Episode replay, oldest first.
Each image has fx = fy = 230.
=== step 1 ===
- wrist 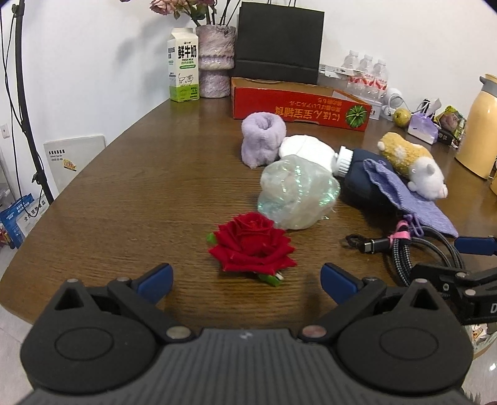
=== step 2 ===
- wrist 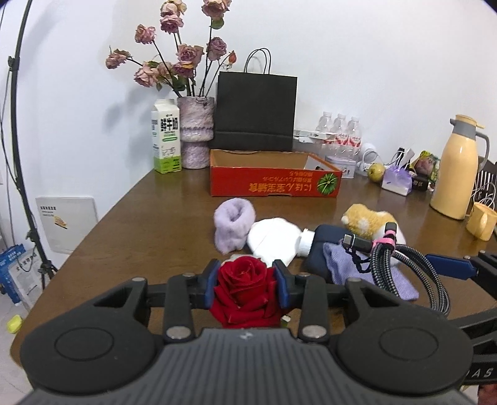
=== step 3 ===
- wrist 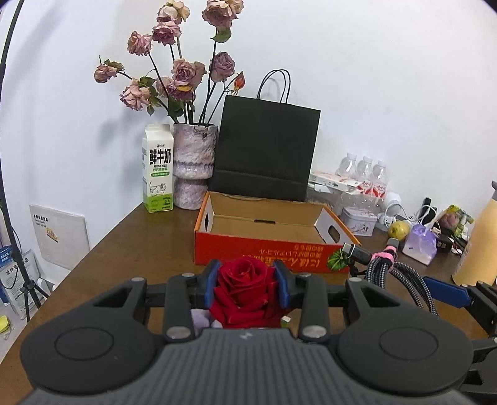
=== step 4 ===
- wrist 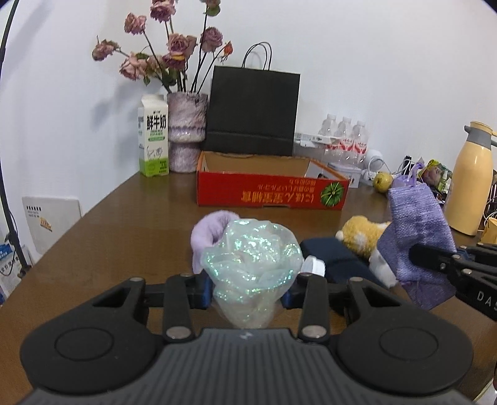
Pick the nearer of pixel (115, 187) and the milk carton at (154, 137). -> The milk carton at (154, 137).
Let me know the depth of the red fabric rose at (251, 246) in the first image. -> 14.8 cm.
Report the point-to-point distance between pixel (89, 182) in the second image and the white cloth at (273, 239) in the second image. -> 91.1 cm.
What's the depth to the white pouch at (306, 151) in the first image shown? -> 29.2 cm.
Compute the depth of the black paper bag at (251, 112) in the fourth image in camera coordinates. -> 62.4 cm.
